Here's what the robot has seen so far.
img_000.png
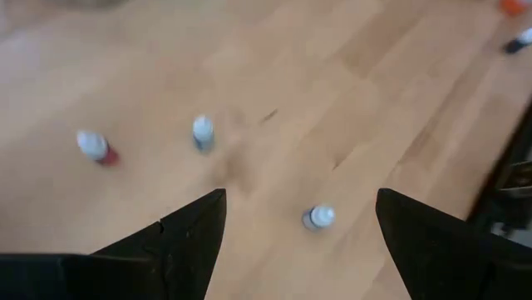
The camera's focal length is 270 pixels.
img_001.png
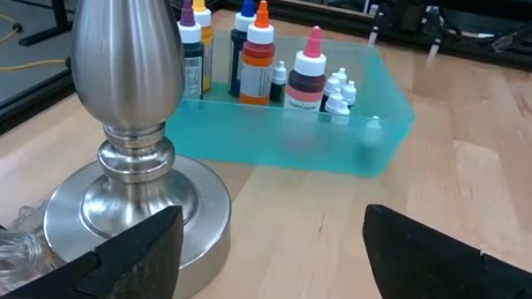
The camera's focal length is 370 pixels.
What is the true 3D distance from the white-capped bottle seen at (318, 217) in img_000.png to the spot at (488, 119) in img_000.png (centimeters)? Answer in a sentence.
The estimated distance from the spot at (488, 119) in img_000.png to the white-capped bottle seen at (318, 217) in img_000.png is 29.0 cm.
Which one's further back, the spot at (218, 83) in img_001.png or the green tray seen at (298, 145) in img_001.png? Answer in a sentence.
From the camera's viewpoint, the farther of the spot at (218, 83) in img_001.png and the green tray seen at (298, 145) in img_001.png is the spot at (218, 83) in img_001.png.
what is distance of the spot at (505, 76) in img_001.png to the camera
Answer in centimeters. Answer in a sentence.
The range from the camera to the spot at (505, 76) in img_001.png is 63.3 cm.
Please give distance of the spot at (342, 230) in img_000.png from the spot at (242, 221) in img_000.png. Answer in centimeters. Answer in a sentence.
The spot at (342, 230) in img_000.png and the spot at (242, 221) in img_000.png are 9.8 cm apart.
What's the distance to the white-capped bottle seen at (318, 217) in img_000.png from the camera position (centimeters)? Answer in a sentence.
The estimated depth of the white-capped bottle seen at (318, 217) in img_000.png from the camera is 22.5 cm.
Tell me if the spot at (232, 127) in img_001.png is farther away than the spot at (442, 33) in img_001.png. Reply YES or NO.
NO
